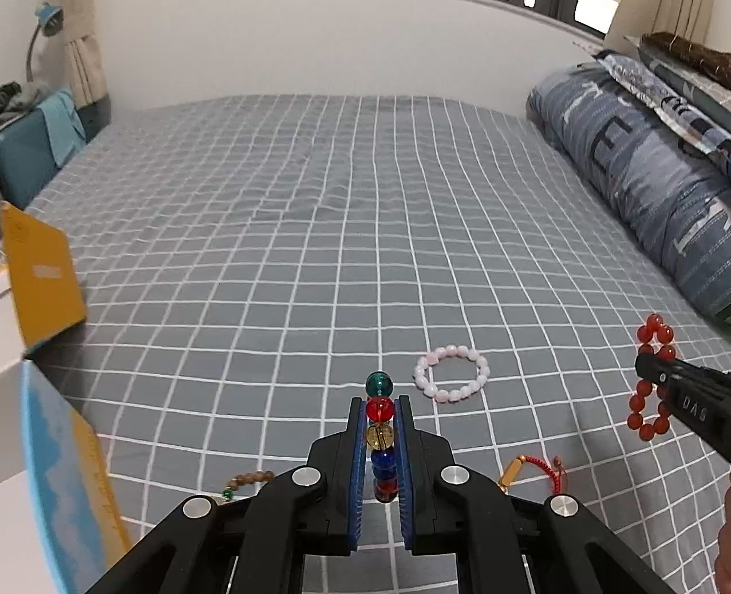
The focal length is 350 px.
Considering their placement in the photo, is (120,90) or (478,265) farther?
(120,90)

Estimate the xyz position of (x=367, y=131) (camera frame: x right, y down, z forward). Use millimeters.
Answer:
(1, -416, 814)

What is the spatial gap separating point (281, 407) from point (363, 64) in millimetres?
993

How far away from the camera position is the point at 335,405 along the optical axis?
0.30m

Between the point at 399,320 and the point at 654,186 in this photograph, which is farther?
the point at 654,186

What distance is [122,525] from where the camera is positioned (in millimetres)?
190

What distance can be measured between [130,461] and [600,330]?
1.822 feet

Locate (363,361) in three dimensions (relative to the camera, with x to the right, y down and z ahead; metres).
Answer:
(-0.002, 0.063, 0.340)

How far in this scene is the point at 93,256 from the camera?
0.46 m

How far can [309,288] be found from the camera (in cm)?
41.8

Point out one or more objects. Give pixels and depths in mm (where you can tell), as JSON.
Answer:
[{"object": "teal case", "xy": [26, 151]}, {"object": "multicoloured bead bracelet", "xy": [380, 403]}, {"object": "yellow lid", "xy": [37, 276]}, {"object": "gold bead", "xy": [509, 474], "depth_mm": 249}, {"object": "pink bead bracelet", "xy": [452, 375]}]

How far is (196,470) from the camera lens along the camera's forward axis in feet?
0.79

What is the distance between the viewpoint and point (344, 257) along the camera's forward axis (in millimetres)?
472

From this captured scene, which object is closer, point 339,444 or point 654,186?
point 339,444

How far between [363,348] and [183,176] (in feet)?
1.90

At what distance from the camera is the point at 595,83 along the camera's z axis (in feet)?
2.23

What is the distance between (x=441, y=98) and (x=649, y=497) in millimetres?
1104

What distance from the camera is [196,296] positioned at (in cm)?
39.5
